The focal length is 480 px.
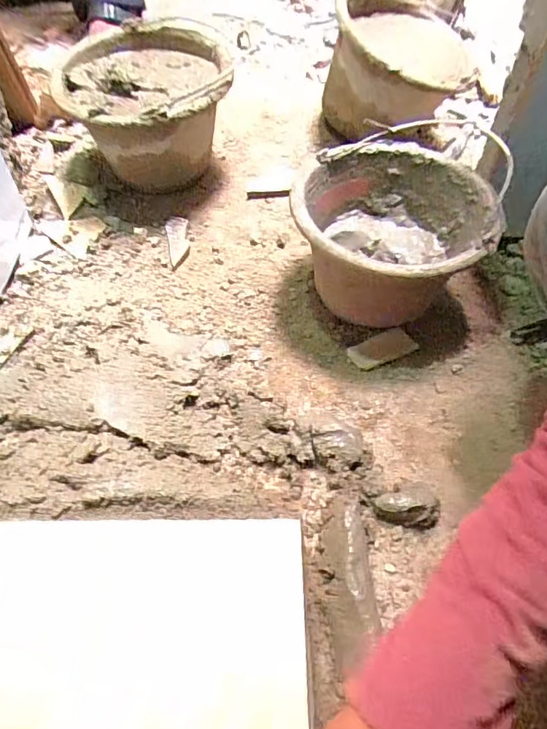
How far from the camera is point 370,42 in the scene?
0.887 meters

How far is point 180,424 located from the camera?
1.821ft

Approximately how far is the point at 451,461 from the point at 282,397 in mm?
206

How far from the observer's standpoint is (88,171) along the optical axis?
0.824 m

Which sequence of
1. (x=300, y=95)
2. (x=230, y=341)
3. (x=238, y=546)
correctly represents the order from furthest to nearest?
1. (x=300, y=95)
2. (x=230, y=341)
3. (x=238, y=546)

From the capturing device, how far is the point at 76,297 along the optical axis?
2.238 ft

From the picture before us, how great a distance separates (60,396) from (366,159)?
0.500m

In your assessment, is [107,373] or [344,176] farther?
[344,176]

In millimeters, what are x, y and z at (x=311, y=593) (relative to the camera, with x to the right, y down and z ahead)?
(37, 222, 466)

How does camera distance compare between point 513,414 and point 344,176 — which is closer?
point 513,414

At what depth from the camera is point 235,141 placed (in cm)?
87.8

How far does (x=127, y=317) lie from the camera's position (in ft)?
2.154

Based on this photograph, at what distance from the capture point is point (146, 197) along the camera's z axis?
0.769 m

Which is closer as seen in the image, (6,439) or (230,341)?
(6,439)

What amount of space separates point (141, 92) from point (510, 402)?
0.664 meters

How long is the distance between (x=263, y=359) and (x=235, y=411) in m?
0.092

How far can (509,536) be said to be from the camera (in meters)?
0.271

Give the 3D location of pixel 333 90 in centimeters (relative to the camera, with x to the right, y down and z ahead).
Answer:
(10.8, -49.3, 86.8)

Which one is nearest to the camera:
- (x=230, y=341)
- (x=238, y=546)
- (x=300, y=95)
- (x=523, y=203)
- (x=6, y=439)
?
(x=238, y=546)

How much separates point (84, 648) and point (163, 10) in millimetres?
1837

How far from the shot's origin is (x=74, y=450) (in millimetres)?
529

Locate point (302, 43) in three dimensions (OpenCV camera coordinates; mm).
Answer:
(71, -793, 1191)

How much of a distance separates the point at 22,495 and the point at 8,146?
21.55 inches
